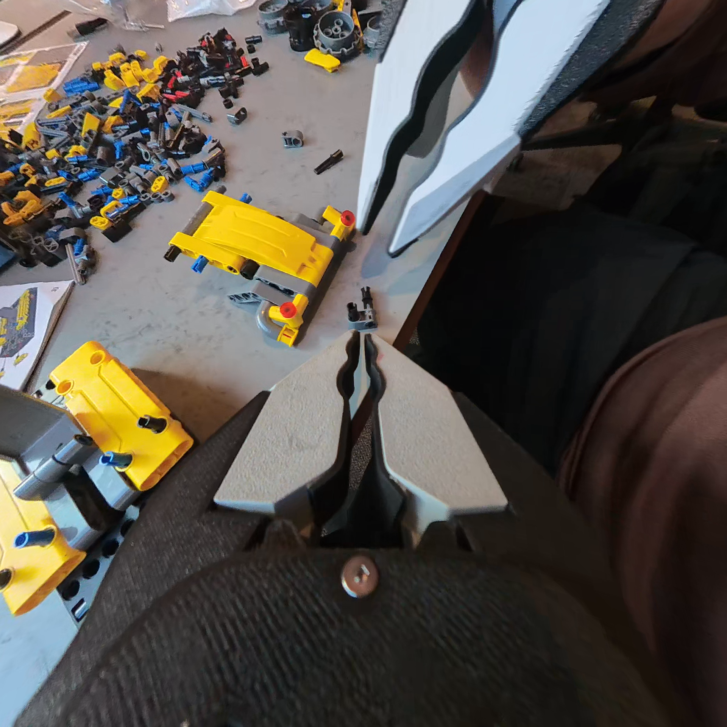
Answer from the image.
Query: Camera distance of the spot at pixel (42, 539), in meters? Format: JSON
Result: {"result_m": 0.101}
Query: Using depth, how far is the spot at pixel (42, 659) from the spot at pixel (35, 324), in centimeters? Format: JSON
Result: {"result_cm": 17.1}
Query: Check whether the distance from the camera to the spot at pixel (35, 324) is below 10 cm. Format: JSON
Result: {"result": false}
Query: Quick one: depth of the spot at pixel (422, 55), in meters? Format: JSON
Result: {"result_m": 0.118}
